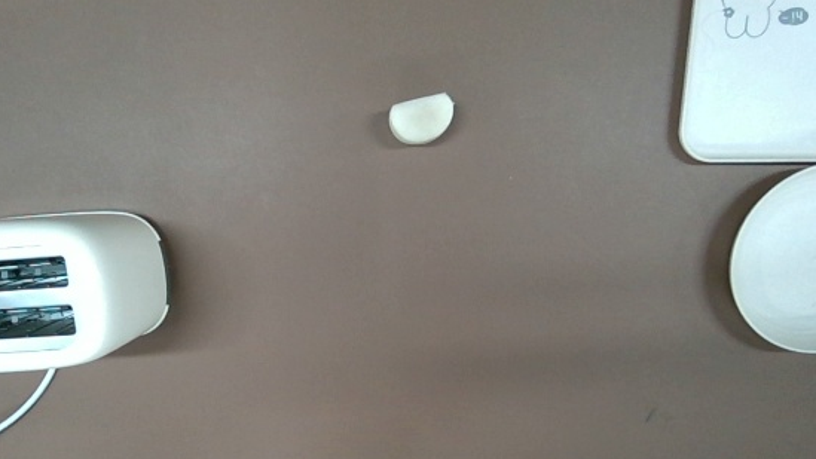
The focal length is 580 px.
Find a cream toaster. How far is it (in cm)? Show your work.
Pixel: (15, 290)
Opposite edges: (9, 220), (22, 370)
Size in pixels = sqrt((22 - 9)^2 + (370 - 220)^2) = 151 px
Physical size: about 12.9 cm
Distance from the camera = focal length * physical size / size in pixels = 580 * 12.9 / 151 = 49.5 cm
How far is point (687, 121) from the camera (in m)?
0.584
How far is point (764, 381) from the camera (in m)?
0.641
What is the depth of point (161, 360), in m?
0.652
